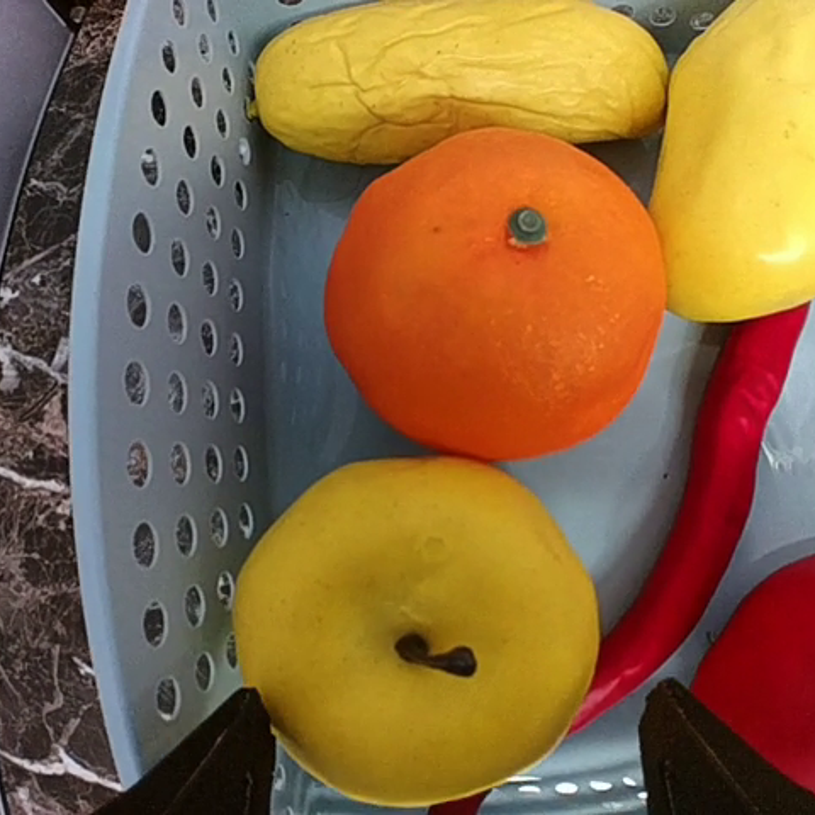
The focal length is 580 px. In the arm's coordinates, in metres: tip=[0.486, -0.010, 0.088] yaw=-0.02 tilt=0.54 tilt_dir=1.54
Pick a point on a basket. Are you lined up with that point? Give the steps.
Basket: at (216, 406)
Going straight down, the gripper lands at: (460, 718)
Offset right in the image ≈ -0.058 m
Offset up in the image ≈ 0.061 m
Image right, in the arm's axes = (cos(yaw), sin(yaw)) = (cos(-0.02), sin(-0.02)) = (1.000, -0.020)
Image up, in the arm's axes = (-sin(yaw), cos(yaw)) = (0.020, 1.000)
Move = offset right × image right + offset up × image up = -0.058 × (1.000, -0.020) + 0.061 × (0.020, 1.000) = (-0.057, 0.062) m
Goal = tip + move = (0.486, -0.010) + (-0.057, 0.062) = (0.429, 0.052) m
Distance to move = √((-0.057)² + 0.062²) = 0.084 m
Lined up (within 0.02 m)? 0.084 ≥ 0.02, so no
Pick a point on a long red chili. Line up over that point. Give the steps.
Long red chili: at (749, 377)
Going straight down, the gripper lands at: (460, 718)
Offset right in the image ≈ 0.082 m
Offset up in the image ≈ 0.069 m
Image right, in the arm's axes = (cos(yaw), sin(yaw)) = (cos(-0.02), sin(-0.02)) = (1.000, -0.020)
Image up, in the arm's axes = (-sin(yaw), cos(yaw)) = (0.020, 1.000)
Move = offset right × image right + offset up × image up = 0.082 × (1.000, -0.020) + 0.069 × (0.020, 1.000) = (0.083, 0.067) m
Goal = tip + move = (0.486, -0.010) + (0.083, 0.067) = (0.569, 0.057) m
Distance to move = √(0.083² + 0.067²) = 0.107 m
Lined up already (within 0.02 m)? 0.107 ≥ 0.02, so no
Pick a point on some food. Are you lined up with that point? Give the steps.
Food: at (416, 618)
Going straight down, the gripper lands at: (460, 718)
Offset right in the image ≈ -0.006 m
Offset up in the image ≈ 0.020 m
Image right, in the arm's axes = (cos(yaw), sin(yaw)) = (cos(-0.02), sin(-0.02)) = (1.000, -0.020)
Image up, in the arm's axes = (-sin(yaw), cos(yaw)) = (0.020, 1.000)
Move = offset right × image right + offset up × image up = -0.006 × (1.000, -0.020) + 0.020 × (0.020, 1.000) = (-0.006, 0.020) m
Goal = tip + move = (0.486, -0.010) + (-0.006, 0.020) = (0.480, 0.010) m
Distance to move = √((-0.006)² + 0.020²) = 0.021 m
Lined up (within 0.02 m)? 0.021 ≥ 0.02, so no
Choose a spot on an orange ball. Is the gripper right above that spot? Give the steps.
Orange ball: at (496, 296)
Going straight down, the gripper lands at: (460, 718)
Offset right in the image ≈ 0.008 m
Offset up in the image ≈ 0.074 m
Image right, in the arm's axes = (cos(yaw), sin(yaw)) = (cos(-0.02), sin(-0.02)) = (1.000, -0.020)
Image up, in the arm's axes = (-sin(yaw), cos(yaw)) = (0.020, 1.000)
Move = offset right × image right + offset up × image up = 0.008 × (1.000, -0.020) + 0.074 × (0.020, 1.000) = (0.009, 0.074) m
Goal = tip + move = (0.486, -0.010) + (0.009, 0.074) = (0.495, 0.064) m
Distance to move = √(0.009² + 0.074²) = 0.075 m
Lined up (within 0.02 m)? 0.075 ≥ 0.02, so no
